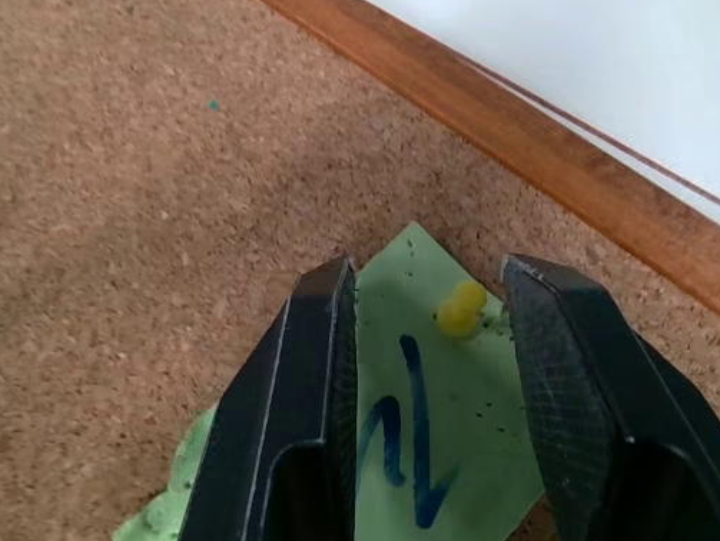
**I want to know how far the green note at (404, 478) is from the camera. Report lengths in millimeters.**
about 98 mm

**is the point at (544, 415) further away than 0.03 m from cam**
yes

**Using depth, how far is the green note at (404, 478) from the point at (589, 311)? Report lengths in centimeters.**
about 4.5 cm

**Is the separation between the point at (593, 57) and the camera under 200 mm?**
yes

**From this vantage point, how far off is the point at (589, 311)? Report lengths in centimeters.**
about 7.3 cm

